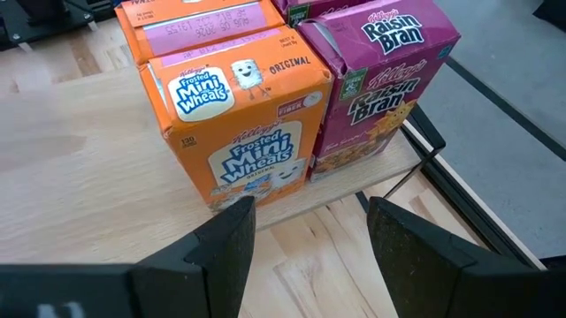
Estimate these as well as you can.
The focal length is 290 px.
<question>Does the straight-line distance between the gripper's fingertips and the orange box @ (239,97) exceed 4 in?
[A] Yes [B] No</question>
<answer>B</answer>
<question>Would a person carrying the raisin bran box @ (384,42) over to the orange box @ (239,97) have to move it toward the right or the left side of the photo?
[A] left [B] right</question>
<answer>A</answer>
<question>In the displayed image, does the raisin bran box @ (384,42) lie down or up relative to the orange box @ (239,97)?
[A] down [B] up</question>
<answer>B</answer>
